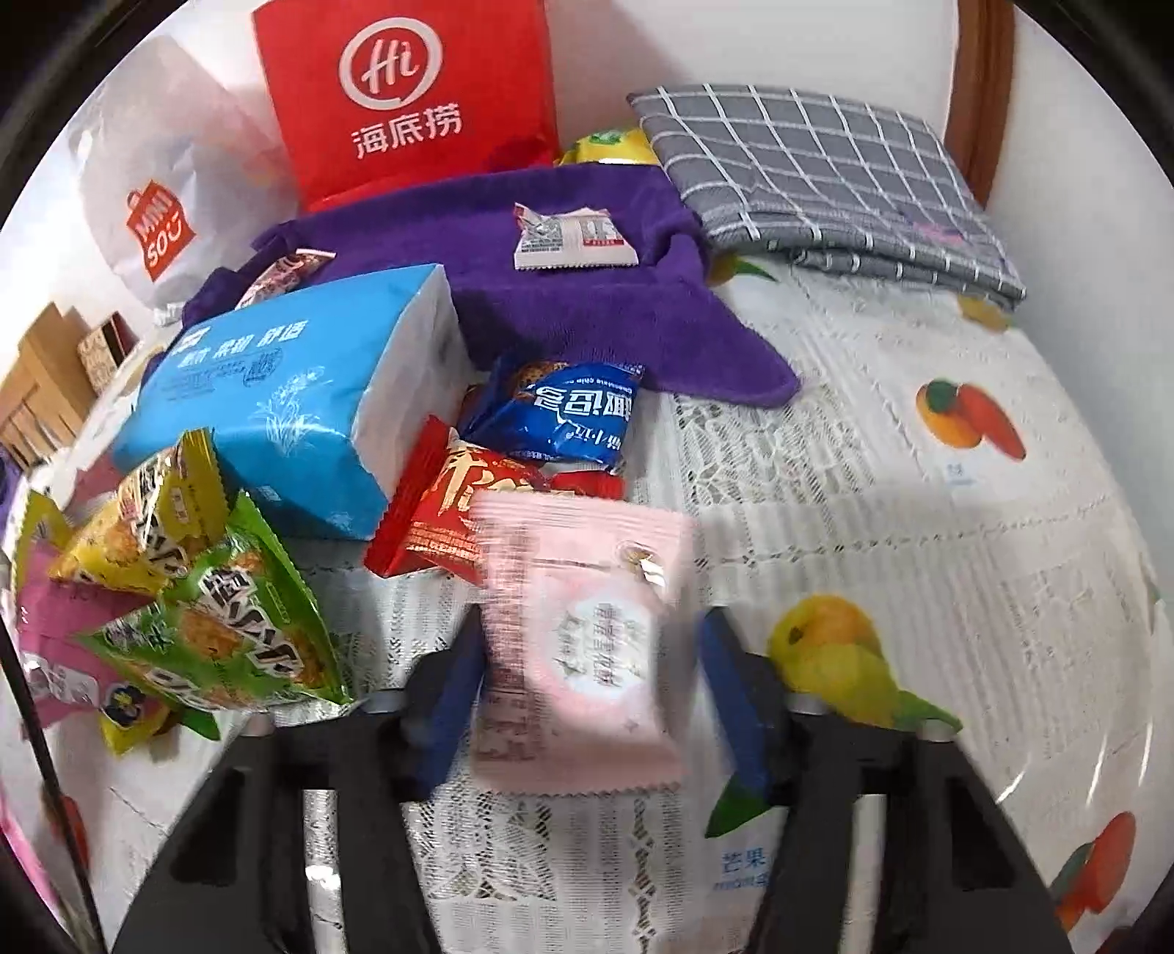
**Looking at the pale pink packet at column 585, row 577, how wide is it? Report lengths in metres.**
0.042m.

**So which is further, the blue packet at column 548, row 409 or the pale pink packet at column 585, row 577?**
The blue packet.

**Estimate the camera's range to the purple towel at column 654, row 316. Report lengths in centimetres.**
15.9cm.

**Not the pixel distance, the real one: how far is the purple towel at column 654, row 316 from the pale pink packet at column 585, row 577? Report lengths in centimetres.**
10.5cm.

